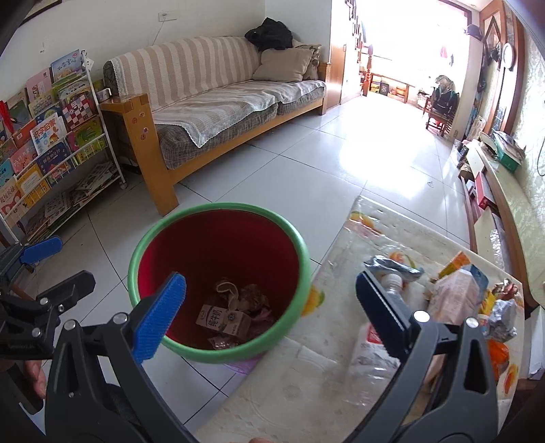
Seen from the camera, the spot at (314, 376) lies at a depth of 0.18m.
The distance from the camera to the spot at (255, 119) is 1.13m.
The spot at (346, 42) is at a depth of 1.78m.
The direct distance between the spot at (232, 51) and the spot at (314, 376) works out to 1.94m.
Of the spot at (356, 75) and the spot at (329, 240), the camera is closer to the spot at (329, 240).
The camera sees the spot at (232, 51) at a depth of 1.33m.
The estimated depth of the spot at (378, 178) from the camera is 1.21m.
